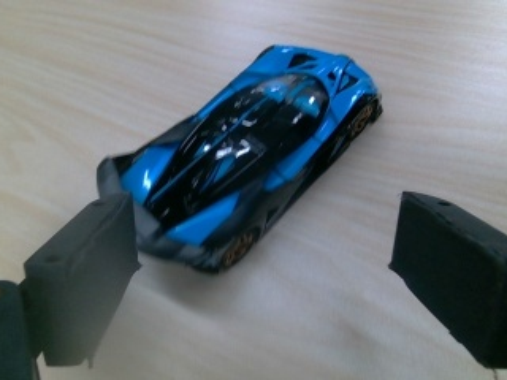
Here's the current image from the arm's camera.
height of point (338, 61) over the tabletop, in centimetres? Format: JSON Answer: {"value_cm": 2.8}
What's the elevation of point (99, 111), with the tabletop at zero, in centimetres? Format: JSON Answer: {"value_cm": 0.0}
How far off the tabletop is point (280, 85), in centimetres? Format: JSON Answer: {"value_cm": 3.5}
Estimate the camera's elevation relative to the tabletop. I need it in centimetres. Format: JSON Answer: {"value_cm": 14.9}
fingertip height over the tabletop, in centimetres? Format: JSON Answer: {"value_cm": 4.9}
